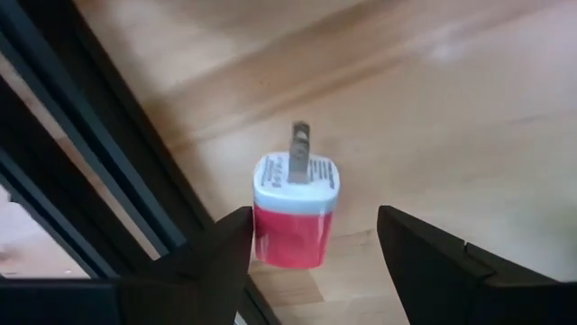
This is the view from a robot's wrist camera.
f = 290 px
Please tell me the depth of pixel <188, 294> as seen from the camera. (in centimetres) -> Around 5.4 centimeters.
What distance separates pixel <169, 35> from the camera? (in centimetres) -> Around 10.9 centimeters.
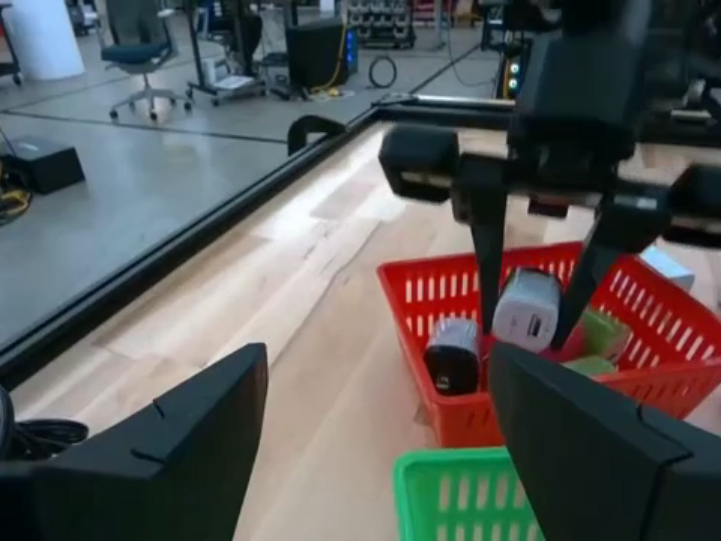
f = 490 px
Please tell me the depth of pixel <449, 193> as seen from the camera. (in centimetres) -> Around 27.4 centimeters.
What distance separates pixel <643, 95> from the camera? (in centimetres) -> Around 21.2 centimeters.
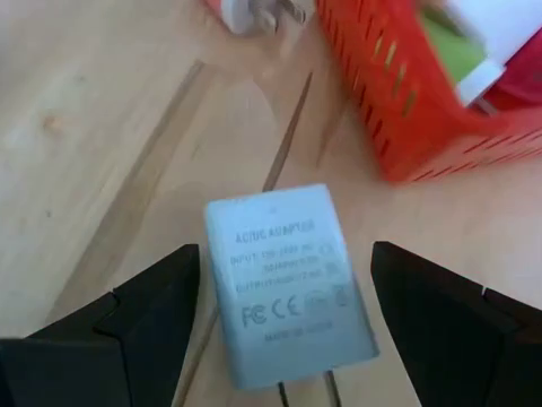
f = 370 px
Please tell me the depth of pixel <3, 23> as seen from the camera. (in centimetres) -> Around 13.9 centimeters.
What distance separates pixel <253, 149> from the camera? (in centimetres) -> Around 13.1 centimeters.
